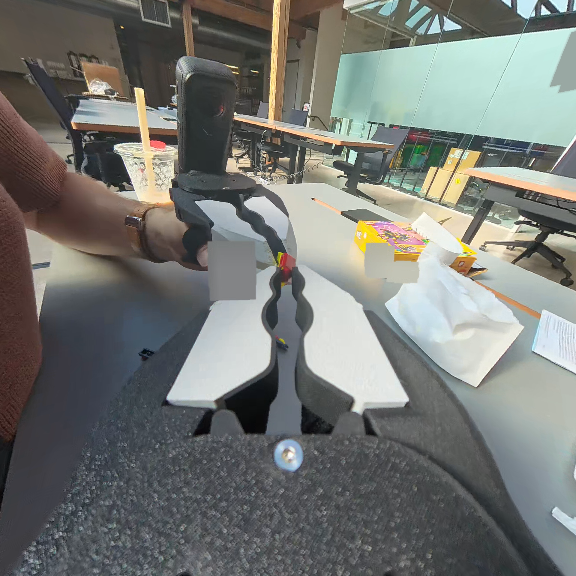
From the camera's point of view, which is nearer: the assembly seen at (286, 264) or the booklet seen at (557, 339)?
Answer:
the assembly
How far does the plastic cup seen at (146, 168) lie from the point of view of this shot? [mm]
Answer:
approximately 415 mm
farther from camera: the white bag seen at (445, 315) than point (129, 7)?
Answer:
no
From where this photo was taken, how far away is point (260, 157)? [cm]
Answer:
approximately 383.2 cm
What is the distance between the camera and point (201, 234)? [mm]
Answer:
approximately 189 mm
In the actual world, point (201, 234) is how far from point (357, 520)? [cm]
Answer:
approximately 18.6 cm
